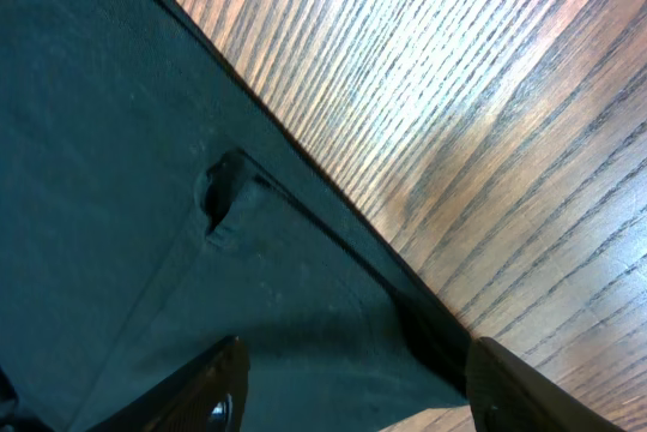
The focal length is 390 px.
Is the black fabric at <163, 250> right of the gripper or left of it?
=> left
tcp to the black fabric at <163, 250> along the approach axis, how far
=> about 0.113 meters
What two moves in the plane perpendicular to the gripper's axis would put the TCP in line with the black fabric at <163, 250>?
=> 0.107 meters to the left; 0.035 meters down
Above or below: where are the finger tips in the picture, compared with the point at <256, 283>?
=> below
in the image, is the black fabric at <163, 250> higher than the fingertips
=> yes
